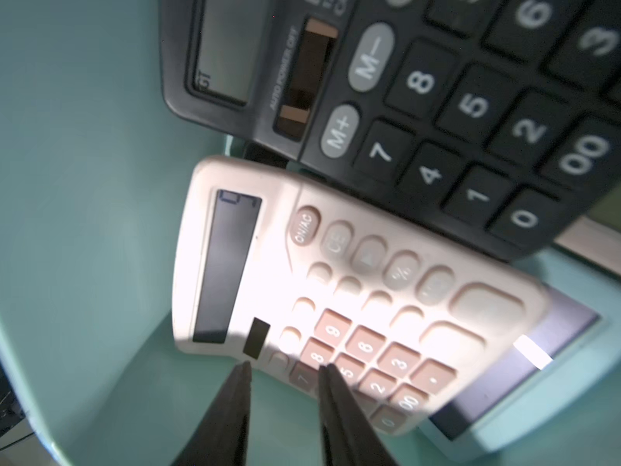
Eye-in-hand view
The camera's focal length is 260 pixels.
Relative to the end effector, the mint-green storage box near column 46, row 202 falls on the left.
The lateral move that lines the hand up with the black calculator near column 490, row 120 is 59 mm right.
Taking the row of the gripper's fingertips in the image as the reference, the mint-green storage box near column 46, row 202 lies above it.
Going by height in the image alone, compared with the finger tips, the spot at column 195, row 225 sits higher.
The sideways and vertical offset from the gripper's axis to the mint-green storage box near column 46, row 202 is 72 mm left and 60 mm up.
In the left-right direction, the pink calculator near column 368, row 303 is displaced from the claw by 35 mm right.
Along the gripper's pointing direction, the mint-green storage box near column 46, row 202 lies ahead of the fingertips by 9 mm.
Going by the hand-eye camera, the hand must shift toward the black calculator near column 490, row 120 up.
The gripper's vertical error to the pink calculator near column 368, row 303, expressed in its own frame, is 10 mm up.
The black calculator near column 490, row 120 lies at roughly 76 mm from the camera.
